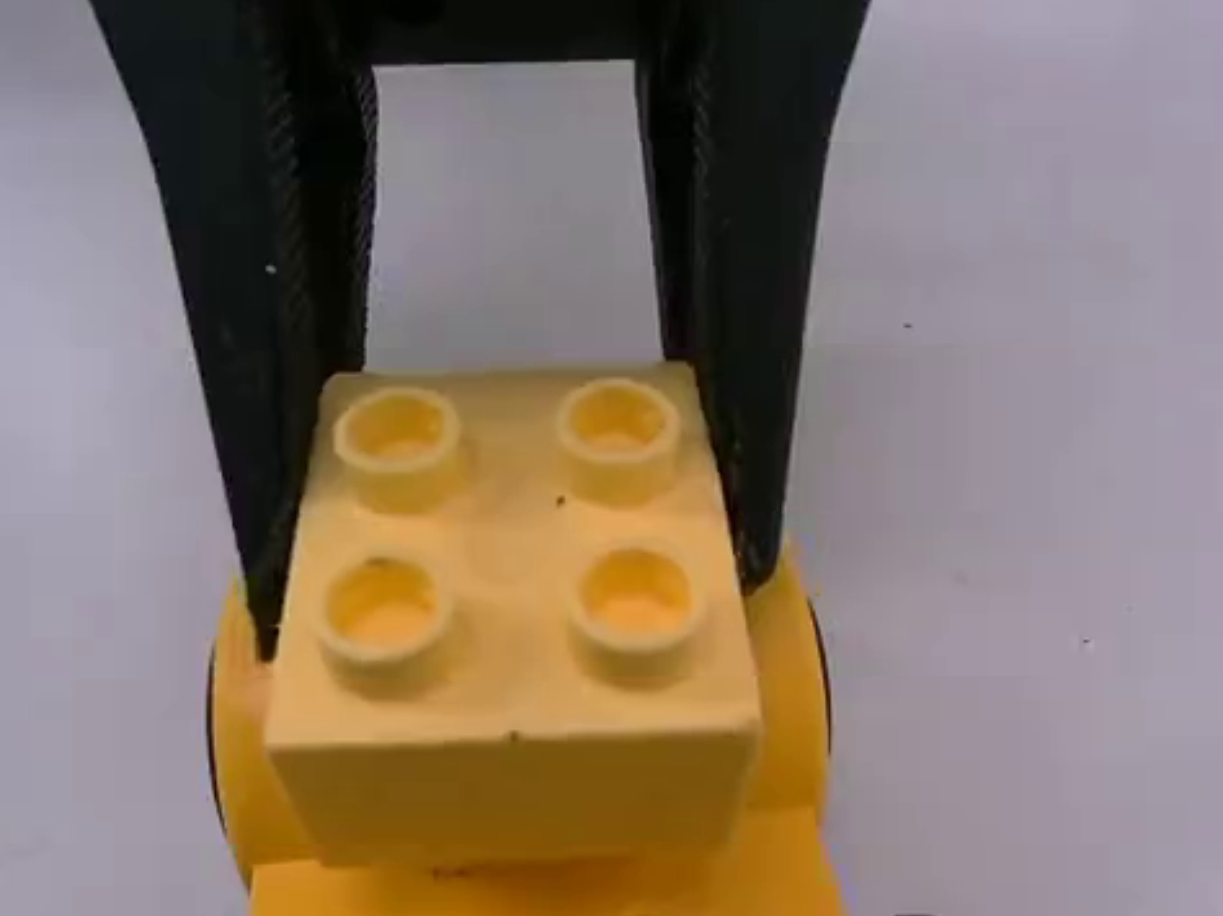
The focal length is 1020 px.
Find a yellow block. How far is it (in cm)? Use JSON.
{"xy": [512, 674], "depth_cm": 7.2}
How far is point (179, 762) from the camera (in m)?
0.120
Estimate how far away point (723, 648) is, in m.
0.074
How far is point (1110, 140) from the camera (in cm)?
21.6
